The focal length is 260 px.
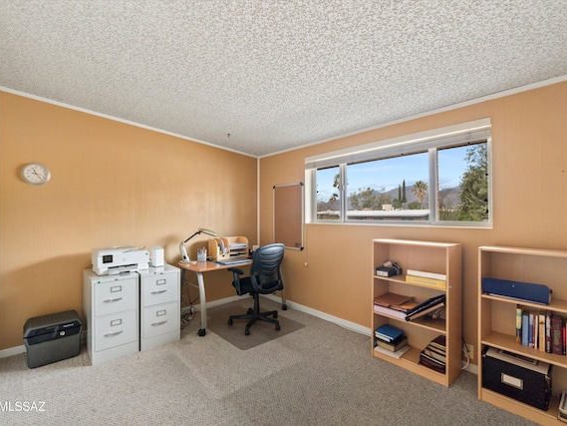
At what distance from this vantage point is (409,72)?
2.02 metres

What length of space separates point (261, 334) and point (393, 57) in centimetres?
300

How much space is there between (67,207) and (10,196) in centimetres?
43

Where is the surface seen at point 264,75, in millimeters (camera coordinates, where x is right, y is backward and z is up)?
(-154, -2078, 1098)

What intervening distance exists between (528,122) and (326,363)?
8.94 ft

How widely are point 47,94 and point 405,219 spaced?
3887mm

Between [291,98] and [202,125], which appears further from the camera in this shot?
[202,125]

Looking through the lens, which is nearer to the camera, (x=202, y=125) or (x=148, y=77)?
(x=148, y=77)

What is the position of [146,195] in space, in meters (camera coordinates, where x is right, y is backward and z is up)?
(-1.76, -3.31, 0.23)

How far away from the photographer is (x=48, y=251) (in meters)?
2.61

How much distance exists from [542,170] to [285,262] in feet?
10.2

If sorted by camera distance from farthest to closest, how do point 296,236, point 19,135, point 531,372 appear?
1. point 296,236
2. point 19,135
3. point 531,372

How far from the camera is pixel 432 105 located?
258 centimetres

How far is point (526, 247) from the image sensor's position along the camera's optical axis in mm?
2170

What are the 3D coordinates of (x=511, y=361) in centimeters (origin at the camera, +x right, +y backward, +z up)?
(172, -202, -112)

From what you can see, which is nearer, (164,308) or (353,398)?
(353,398)

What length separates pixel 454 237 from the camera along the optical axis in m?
2.56

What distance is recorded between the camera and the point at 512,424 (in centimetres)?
183

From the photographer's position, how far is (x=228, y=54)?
5.94ft

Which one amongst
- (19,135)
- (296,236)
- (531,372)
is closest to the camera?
(531,372)

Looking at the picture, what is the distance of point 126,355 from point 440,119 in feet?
12.9

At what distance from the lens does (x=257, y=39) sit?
1.66 metres

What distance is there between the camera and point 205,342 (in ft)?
9.40
